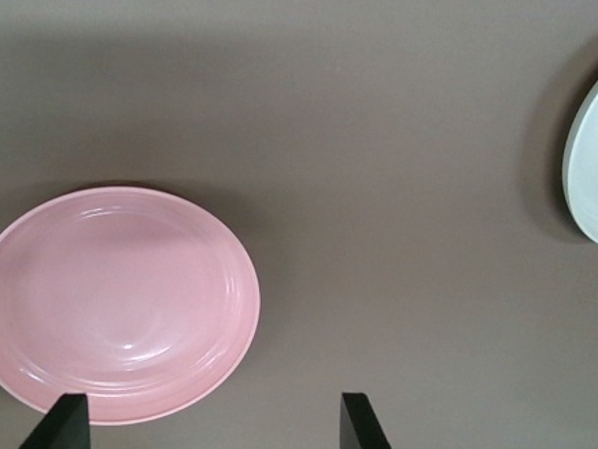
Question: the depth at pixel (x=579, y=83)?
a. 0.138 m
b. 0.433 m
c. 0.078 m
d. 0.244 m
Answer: b.

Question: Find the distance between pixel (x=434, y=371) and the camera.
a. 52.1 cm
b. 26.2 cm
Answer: a.

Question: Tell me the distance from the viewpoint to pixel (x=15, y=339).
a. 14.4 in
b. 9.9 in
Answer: a.

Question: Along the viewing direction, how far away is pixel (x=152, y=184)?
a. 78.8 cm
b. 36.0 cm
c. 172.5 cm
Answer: b.

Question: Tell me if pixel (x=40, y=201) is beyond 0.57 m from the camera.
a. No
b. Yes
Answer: a.

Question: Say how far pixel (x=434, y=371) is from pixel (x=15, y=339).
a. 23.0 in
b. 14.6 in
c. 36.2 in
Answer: b.

